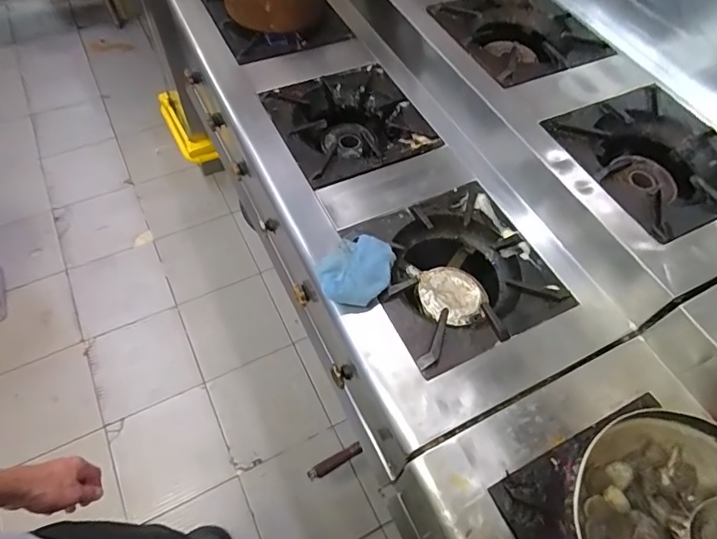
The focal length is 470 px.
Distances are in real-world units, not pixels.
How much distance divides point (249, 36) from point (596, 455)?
1.092 m

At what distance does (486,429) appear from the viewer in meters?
0.670

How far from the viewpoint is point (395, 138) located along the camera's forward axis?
3.312 feet

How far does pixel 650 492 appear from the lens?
0.582m

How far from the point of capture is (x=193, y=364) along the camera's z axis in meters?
1.522

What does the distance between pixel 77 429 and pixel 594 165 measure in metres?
1.514

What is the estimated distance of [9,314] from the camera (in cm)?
159.8

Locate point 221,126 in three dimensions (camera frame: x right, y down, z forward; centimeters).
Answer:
(-34.5, -36.0, 119.3)

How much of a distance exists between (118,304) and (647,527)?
5.220 feet

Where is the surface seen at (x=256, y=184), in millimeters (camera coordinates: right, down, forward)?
(-237, -197, 1100)

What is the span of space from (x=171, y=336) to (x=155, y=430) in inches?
11.85

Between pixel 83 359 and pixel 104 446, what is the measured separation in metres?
0.305

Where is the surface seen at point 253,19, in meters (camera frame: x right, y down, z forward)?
(-0.245, -0.584, 1.106)

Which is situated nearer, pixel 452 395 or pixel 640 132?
pixel 452 395

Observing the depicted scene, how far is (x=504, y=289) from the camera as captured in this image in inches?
32.62

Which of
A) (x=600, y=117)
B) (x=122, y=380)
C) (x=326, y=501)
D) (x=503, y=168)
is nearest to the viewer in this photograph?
(x=600, y=117)

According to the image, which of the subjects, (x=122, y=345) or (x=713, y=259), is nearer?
(x=713, y=259)

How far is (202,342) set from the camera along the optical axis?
61.37 inches

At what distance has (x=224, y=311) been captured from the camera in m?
1.627

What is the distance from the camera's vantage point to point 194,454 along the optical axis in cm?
137.6

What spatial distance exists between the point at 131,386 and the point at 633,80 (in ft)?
5.243

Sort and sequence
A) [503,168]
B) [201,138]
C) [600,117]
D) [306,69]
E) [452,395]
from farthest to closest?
1. [201,138]
2. [306,69]
3. [503,168]
4. [600,117]
5. [452,395]
